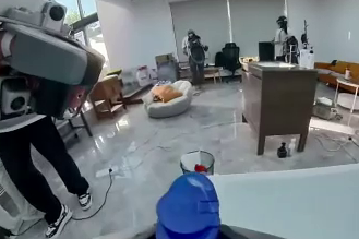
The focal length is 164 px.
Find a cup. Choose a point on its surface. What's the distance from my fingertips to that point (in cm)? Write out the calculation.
Where the fingertips would meet: at (179, 221), depth ≈ 10.7 cm
Cup: at (195, 163), depth ≈ 120.8 cm
Forward = object depth - fingertip depth = 120.8 - 10.7 = 110.1 cm
Right of the fingertips ≈ 5.4 cm
Down from the fingertips ≈ 8.5 cm
Total distance = √(forward² + right² + down²) = √(110.1² + 5.4² + 8.5²) = 110.6 cm
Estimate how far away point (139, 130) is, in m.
2.365
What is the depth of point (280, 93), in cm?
115.9
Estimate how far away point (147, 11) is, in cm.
410.2
